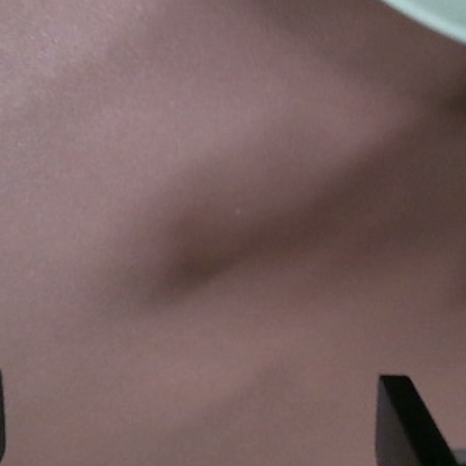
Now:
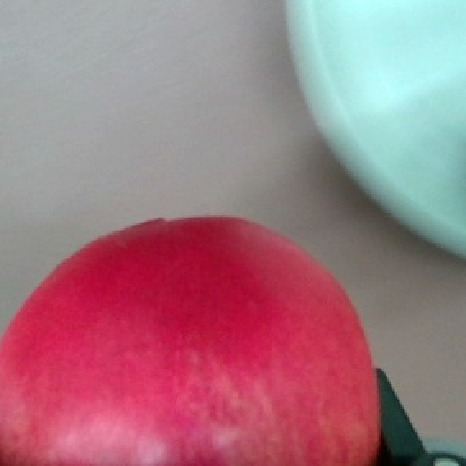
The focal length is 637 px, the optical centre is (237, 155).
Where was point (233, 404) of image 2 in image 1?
moved
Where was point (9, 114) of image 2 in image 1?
out of view
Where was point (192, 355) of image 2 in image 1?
moved
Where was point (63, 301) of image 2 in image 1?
moved
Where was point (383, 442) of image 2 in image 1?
on the gripper
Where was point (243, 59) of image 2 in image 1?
out of view
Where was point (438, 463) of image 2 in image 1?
on the gripper
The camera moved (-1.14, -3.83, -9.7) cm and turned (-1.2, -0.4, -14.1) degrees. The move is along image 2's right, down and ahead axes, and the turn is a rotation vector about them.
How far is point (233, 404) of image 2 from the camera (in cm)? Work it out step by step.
Match in image 1: it moved, so can't triangulate
Depth ≈ 9.9 cm
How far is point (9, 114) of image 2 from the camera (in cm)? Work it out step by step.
Match in image 1: out of view, so can't triangulate
Depth ≈ 29.9 cm
